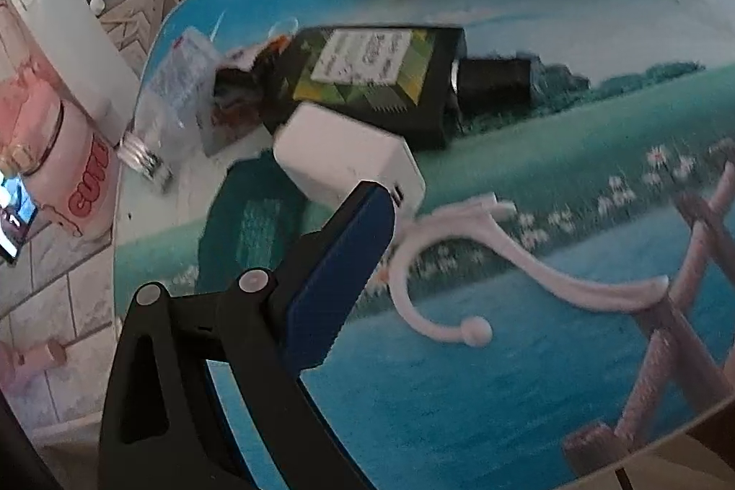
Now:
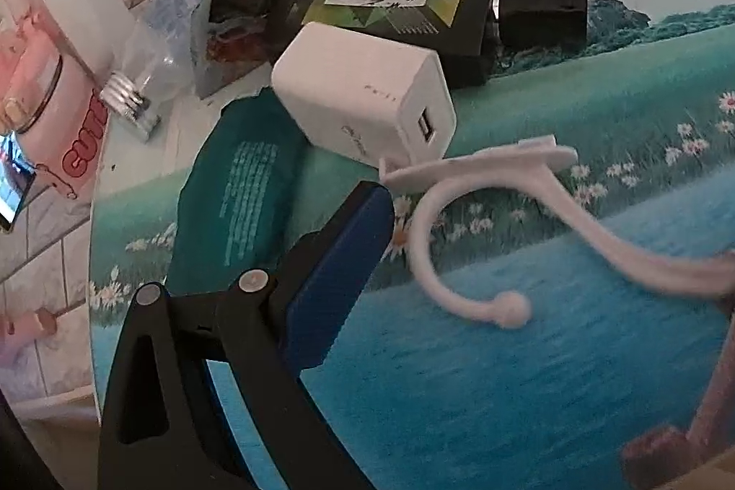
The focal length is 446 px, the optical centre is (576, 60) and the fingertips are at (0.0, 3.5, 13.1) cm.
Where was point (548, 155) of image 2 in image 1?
[494, 211]
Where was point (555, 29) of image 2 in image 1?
[505, 100]
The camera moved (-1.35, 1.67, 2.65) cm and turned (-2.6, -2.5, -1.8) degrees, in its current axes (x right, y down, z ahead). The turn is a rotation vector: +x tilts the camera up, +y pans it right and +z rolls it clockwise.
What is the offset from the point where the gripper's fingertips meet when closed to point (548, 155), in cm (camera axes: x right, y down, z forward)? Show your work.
Same point in image 1: (494, 211)
Lens distortion: too large to triangulate
Depth ≈ 11.9 cm
Right of the camera = (x − centre x) × depth ÷ focal length = (548 − 576) × 11.9 ÷ 446 = -0.7 cm
Down from the camera = (y − centre y) × depth ÷ focal length = (155 − 60) × 11.9 ÷ 446 = 2.5 cm
Offset = (right, down, depth) − fingertips = (-0.7, 2.5, 11.9) − (0.0, 3.5, 13.1) = (-0.7, -1.0, -1.2) cm
If I closed now, would that point be between the fingertips? maybe
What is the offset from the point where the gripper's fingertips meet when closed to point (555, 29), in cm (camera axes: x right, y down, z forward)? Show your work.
Same point in image 1: (505, 100)
Lens distortion: small
Without the rotation = (505, 100) rotated by (2.6, 2.5, 1.8) degrees = (524, 78)
Parallax in y = 78 − 29 = 49 px
Pixels from centre = 78 − 60 = 18 px
Depth = (focal length × move down − pixels from centre × move ahead) ÷ parallax = (446 × 1.67 − 18 × 2.65) ÷ 49 = (744.82 − 47.7) ÷ 49 = 697.12 ÷ 49 = 14.2 cm
Right of the camera = (x − centre x) × depth ÷ focal length = (555 − 576) × 14.2 ÷ 446 = -0.7 cm
Down from the camera = (y − centre y) × depth ÷ focal length = (29 − 60) × 14.2 ÷ 446 = -1.0 cm
Offset = (right, down, depth) − fingertips = (-0.7, -1.0, 14.2) − (0.0, 3.5, 13.1) = (-0.7, -4.5, 1.1) cm
If I closed now, would that point be between the fingertips? no
